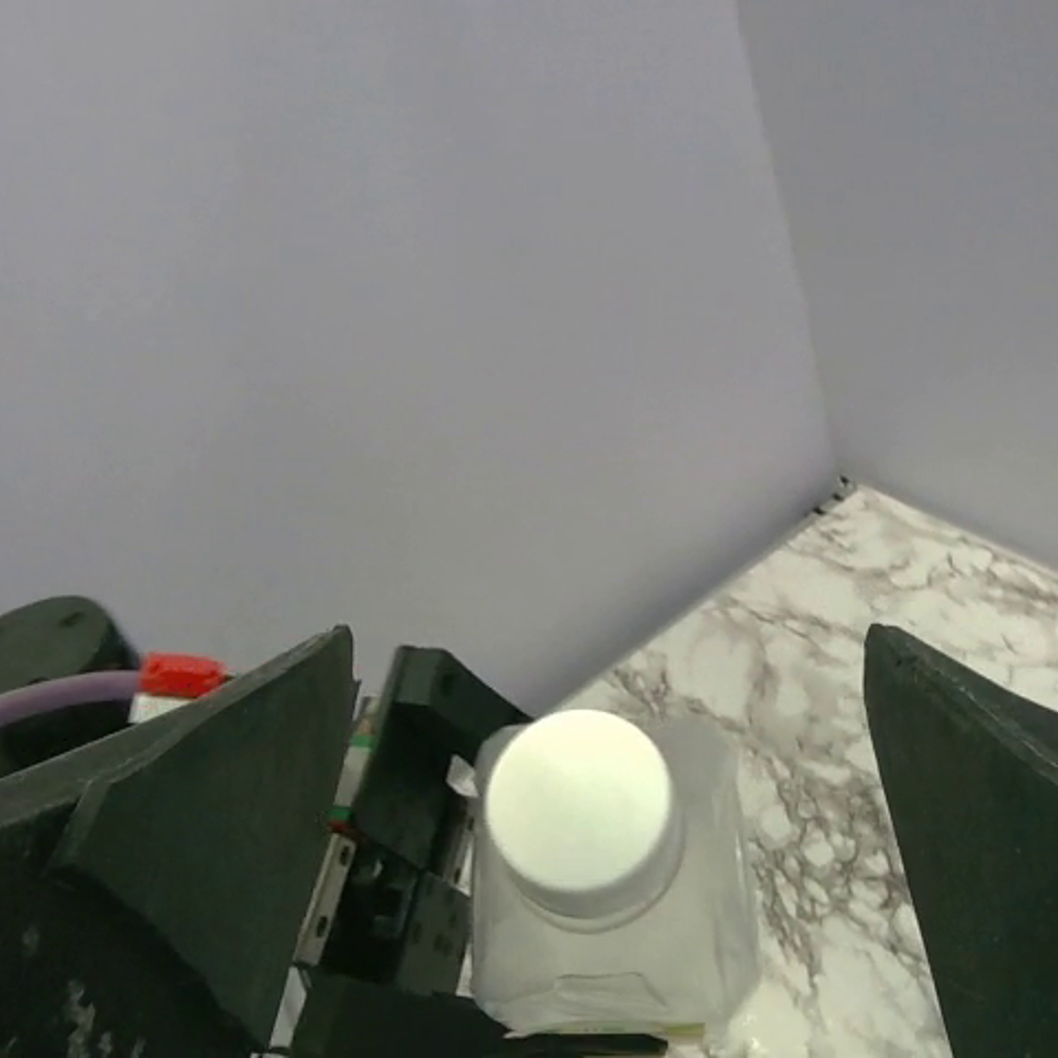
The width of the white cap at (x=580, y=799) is 3.8cm.
